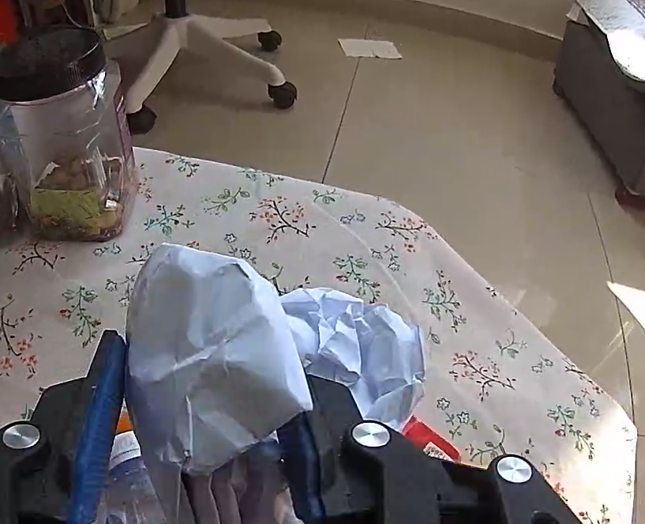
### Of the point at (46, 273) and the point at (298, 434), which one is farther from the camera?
The point at (46, 273)

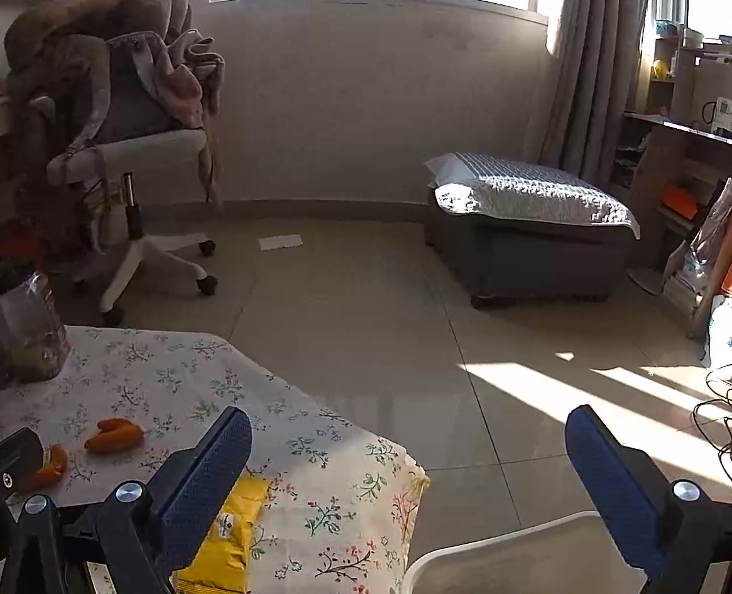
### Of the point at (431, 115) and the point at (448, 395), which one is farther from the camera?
The point at (431, 115)

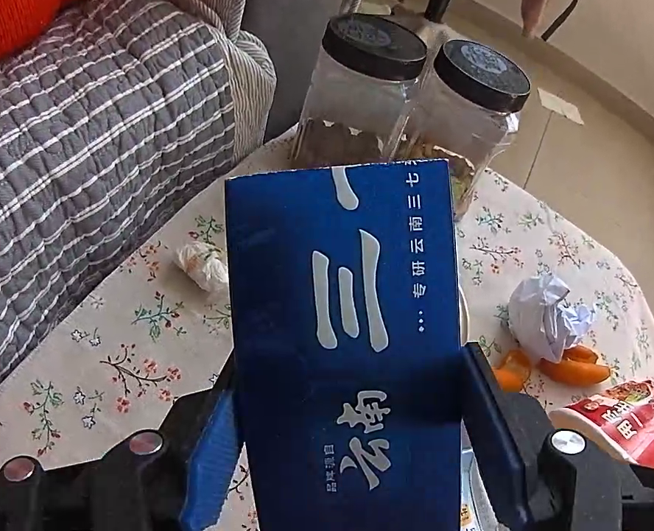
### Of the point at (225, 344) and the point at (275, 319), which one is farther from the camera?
The point at (225, 344)

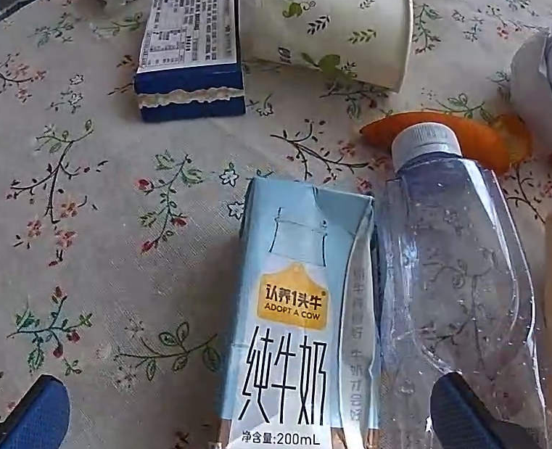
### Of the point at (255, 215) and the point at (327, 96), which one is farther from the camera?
The point at (327, 96)

